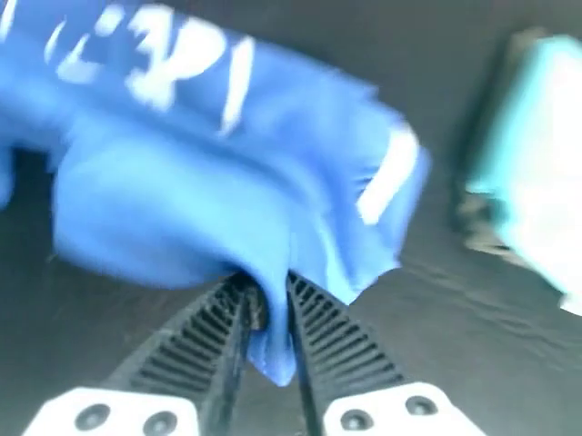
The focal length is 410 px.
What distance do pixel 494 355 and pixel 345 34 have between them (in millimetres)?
231

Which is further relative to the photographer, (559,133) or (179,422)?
(559,133)

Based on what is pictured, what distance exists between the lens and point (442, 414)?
7.5cm

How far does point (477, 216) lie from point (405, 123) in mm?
76

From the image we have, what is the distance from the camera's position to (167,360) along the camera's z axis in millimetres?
90

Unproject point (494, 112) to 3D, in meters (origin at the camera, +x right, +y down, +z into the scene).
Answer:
(0.130, -0.070, 0.272)

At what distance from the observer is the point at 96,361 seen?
238mm

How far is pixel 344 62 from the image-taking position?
10.13 inches

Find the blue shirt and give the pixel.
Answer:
(183, 191)

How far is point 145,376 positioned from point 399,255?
204 mm

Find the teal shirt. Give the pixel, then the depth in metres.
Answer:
(536, 154), 0.242 metres

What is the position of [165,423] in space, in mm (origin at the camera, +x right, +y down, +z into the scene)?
(-24, 37, 74)

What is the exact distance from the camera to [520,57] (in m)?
0.273

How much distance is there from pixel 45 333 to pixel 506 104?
31.3cm

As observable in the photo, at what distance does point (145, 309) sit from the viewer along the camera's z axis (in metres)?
0.242

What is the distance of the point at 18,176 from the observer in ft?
0.760

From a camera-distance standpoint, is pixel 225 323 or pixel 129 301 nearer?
pixel 225 323

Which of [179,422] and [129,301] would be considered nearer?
[179,422]

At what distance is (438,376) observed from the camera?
0.880 feet
